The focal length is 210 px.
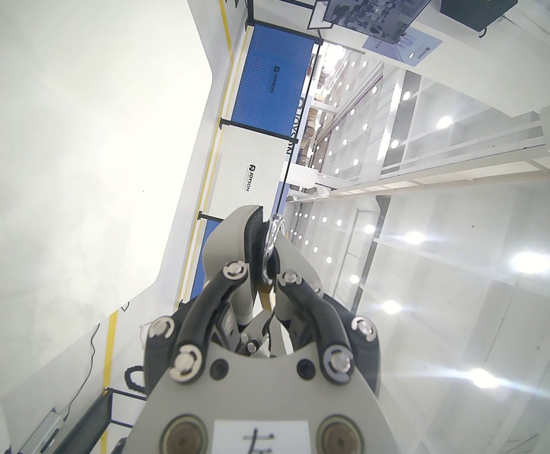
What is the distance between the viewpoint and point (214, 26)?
6.077ft

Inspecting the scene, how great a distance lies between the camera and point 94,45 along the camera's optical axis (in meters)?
0.196

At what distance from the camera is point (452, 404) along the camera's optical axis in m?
4.728

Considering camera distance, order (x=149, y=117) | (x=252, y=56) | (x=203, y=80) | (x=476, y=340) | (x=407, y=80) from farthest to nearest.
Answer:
(x=407, y=80)
(x=476, y=340)
(x=252, y=56)
(x=203, y=80)
(x=149, y=117)

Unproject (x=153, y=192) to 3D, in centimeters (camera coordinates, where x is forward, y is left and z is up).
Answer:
(42.7, 24.2, 7.3)

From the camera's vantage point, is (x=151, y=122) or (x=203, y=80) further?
(x=203, y=80)

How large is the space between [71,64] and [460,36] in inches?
125.69

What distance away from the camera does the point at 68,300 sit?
278 mm

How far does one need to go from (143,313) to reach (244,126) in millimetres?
2762

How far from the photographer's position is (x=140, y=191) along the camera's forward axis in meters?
0.379

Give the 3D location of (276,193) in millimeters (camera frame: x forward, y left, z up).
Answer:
(3143, -131, 514)

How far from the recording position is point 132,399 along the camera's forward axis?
2.337 metres

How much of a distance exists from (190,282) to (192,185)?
164.0 centimetres

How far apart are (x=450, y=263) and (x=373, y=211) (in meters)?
3.635

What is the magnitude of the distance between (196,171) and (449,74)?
3.321 m

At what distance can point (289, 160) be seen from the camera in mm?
3100

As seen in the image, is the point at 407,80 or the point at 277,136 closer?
the point at 277,136

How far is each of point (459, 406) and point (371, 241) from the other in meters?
5.673

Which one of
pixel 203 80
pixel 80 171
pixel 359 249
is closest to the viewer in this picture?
pixel 80 171

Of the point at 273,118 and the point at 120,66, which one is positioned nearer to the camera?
the point at 120,66

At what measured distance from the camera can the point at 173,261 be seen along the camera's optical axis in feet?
9.014

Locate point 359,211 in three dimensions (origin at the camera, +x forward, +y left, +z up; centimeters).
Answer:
(916.3, -410.8, 70.1)

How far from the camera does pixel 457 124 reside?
177.61 inches
